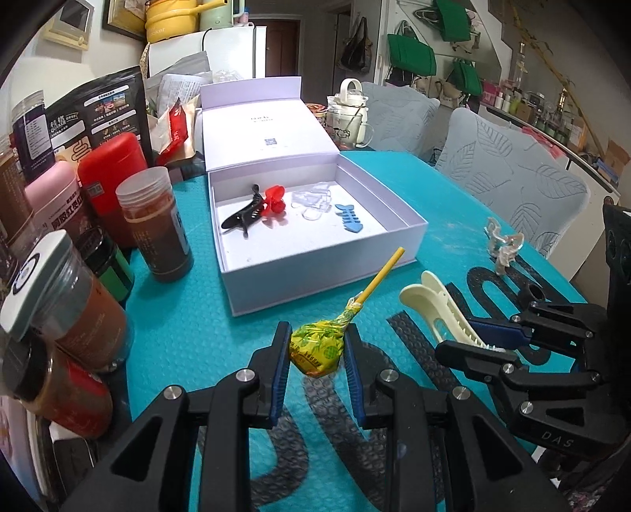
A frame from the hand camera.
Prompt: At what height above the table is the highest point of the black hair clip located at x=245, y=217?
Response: 2.5 cm.

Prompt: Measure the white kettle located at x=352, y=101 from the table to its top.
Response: 16.1 cm.

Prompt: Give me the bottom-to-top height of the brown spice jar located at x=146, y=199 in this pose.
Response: 11.6 cm.

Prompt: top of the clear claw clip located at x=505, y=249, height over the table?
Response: 4.0 cm.

